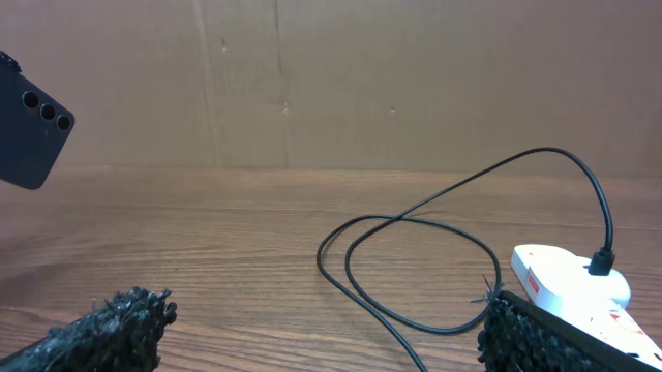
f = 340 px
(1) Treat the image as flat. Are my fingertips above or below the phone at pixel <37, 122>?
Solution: below
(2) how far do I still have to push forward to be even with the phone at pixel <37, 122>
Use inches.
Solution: about 7.6 inches
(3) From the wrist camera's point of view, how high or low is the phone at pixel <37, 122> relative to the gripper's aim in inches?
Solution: up: 0.2 inches
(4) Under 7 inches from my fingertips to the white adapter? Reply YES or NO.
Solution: NO
